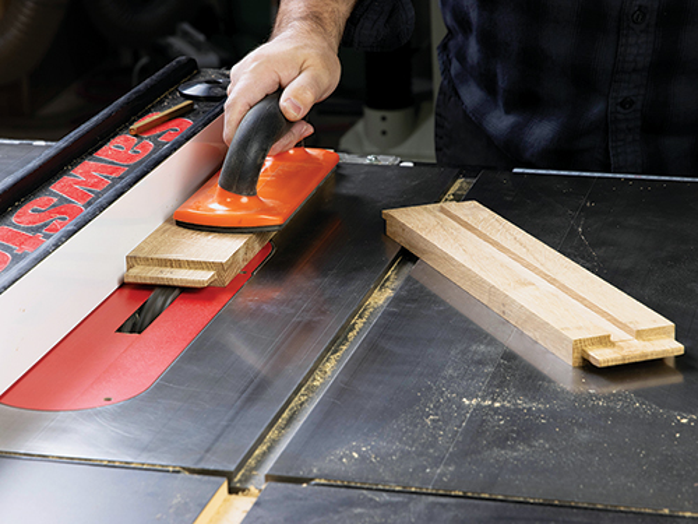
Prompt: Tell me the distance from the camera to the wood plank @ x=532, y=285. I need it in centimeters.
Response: 108.9 centimetres

